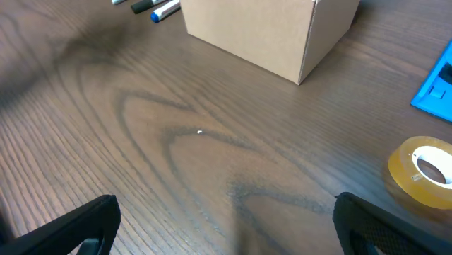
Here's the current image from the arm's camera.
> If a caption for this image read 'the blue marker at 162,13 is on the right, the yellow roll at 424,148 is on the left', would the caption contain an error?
yes
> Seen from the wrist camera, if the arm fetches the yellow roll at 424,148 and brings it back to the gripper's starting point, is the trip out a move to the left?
no
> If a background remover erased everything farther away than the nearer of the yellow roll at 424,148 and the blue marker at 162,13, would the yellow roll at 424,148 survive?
yes
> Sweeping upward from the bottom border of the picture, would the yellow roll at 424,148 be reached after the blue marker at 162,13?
no
